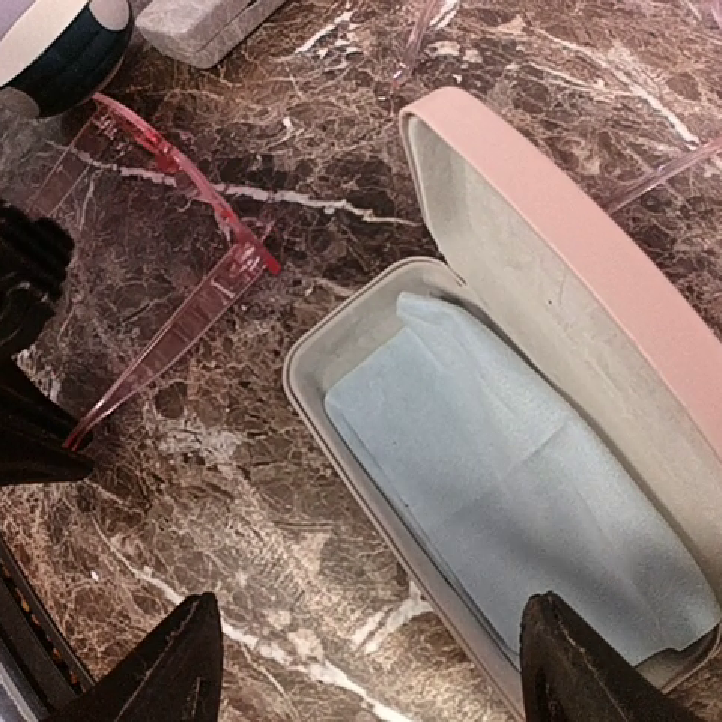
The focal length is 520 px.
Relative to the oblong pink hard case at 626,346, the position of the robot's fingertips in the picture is lower.
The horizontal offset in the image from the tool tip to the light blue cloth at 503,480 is 4.0 cm right.
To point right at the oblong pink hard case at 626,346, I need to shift 4.5 cm right and 5.3 cm up.
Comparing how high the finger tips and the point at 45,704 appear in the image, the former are higher.
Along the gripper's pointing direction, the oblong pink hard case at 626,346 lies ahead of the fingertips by 1.6 cm.
